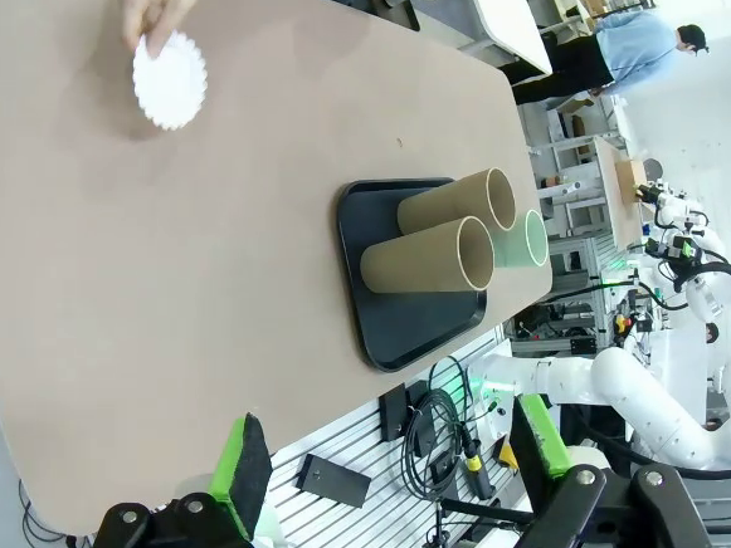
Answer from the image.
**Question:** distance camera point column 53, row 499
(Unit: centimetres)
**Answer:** 29.6 centimetres

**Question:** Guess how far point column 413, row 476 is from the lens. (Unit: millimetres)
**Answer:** 838 millimetres

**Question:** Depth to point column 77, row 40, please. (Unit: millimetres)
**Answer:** 347 millimetres

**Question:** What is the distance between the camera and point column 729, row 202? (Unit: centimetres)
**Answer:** 388.5 centimetres

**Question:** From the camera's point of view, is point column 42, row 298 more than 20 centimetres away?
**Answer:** yes

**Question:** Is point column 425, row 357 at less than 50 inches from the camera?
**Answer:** yes

